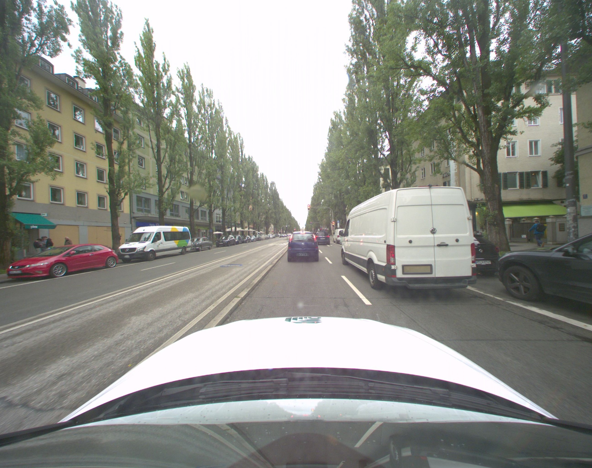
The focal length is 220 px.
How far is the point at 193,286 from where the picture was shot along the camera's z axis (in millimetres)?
5977

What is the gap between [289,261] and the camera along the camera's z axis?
11729mm

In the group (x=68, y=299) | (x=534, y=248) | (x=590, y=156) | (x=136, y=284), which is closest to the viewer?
(x=534, y=248)

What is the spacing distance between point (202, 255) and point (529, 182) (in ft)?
103

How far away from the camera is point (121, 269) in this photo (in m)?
11.7

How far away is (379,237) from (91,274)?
41.4 feet

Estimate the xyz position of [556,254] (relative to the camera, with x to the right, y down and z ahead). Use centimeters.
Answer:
(476, 41, 411)

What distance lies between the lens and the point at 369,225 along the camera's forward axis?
6275 millimetres

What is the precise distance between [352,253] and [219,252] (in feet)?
48.8

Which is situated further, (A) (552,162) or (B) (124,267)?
(A) (552,162)

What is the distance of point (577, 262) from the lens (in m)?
3.80

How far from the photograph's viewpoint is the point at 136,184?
61.8 feet

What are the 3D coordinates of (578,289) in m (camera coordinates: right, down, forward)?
(4.77, 0.96, 3.80)

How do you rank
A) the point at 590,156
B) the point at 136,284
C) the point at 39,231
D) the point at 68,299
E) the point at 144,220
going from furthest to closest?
1. the point at 144,220
2. the point at 39,231
3. the point at 590,156
4. the point at 136,284
5. the point at 68,299

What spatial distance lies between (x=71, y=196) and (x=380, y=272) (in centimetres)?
2926

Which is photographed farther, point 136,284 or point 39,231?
point 39,231

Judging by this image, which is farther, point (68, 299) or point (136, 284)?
point (136, 284)

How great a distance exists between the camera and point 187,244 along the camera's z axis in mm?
20690

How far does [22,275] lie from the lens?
364 inches

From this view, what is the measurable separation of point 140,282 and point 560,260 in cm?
1014

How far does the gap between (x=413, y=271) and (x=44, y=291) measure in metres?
10.7

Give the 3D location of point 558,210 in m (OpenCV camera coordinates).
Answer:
(22.38, -1.90, 19.18)

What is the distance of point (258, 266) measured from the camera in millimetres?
9529
